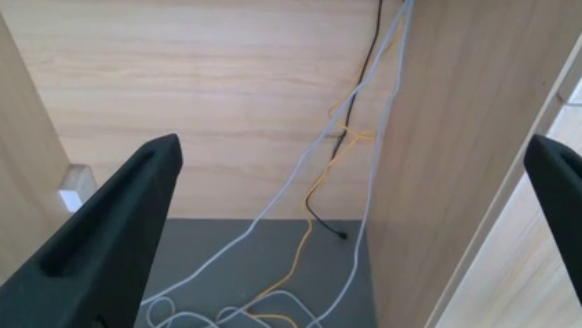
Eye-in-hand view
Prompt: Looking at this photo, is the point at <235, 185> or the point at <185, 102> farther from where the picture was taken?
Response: the point at <235, 185>

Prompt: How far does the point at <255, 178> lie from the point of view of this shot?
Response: 44.0 in

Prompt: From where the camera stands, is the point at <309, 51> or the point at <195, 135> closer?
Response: the point at <309, 51>

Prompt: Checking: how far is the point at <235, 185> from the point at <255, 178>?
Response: 2.2 in

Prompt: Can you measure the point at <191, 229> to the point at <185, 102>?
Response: 14.5 in

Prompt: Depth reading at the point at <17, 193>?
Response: 34.9 in

